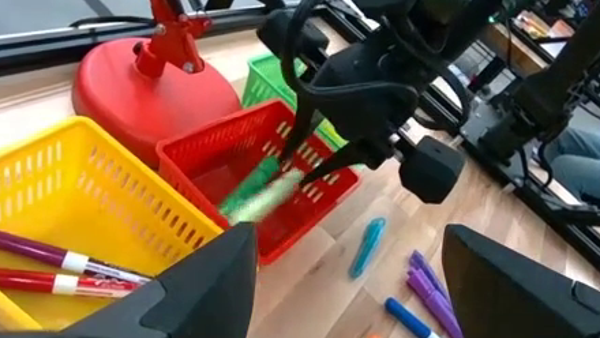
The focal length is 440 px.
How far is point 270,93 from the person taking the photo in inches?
17.04

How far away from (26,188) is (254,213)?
15.9 cm

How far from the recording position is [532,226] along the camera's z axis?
25.41 inches

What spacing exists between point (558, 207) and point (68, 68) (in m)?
0.680

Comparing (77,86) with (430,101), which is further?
(430,101)

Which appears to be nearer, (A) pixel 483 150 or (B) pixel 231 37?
(B) pixel 231 37

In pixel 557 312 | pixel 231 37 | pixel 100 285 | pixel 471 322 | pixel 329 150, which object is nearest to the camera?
pixel 557 312

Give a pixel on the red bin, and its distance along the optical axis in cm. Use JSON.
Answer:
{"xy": [247, 177], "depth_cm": 39.1}

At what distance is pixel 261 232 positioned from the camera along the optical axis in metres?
0.377

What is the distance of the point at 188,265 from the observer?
8.0 centimetres

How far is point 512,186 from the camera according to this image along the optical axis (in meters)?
0.676

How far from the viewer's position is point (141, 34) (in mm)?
443

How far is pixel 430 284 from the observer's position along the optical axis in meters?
0.419

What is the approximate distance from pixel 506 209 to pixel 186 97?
490mm

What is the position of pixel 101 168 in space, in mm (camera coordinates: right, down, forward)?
(-132, 0, 299)

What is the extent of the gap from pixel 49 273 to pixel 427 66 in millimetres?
272

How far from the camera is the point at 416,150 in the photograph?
1.068 ft

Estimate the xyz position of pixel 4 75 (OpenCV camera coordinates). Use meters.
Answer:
(-0.231, -0.073, 0.352)
